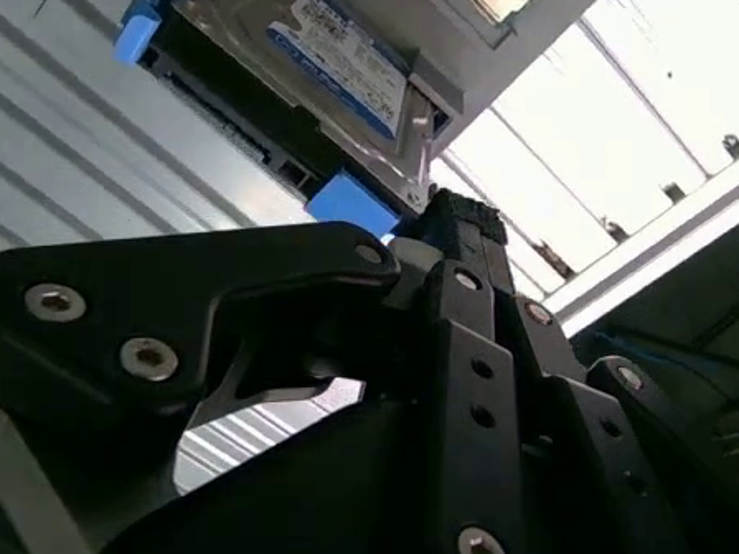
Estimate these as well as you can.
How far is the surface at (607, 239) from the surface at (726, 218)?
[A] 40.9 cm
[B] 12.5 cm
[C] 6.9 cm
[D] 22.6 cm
C
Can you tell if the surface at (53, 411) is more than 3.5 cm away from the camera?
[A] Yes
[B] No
A
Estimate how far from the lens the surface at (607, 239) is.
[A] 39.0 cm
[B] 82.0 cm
A
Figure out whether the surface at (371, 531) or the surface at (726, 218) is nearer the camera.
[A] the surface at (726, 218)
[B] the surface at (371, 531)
B
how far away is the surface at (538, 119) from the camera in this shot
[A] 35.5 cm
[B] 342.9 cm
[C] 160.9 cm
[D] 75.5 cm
A
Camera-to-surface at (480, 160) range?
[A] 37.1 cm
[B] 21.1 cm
A
